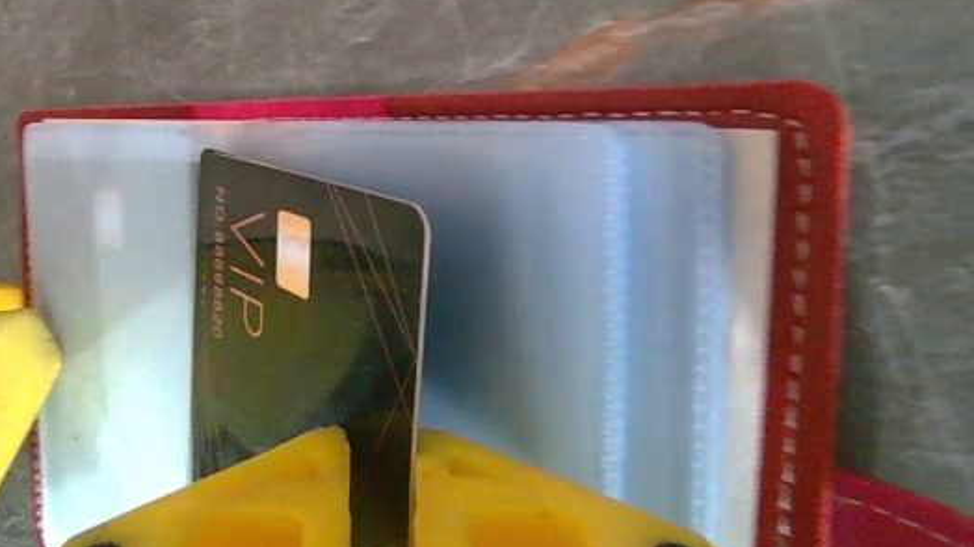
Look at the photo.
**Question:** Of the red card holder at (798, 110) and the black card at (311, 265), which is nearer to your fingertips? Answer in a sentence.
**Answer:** Between the red card holder at (798, 110) and the black card at (311, 265), my fingertips are closest to the black card.

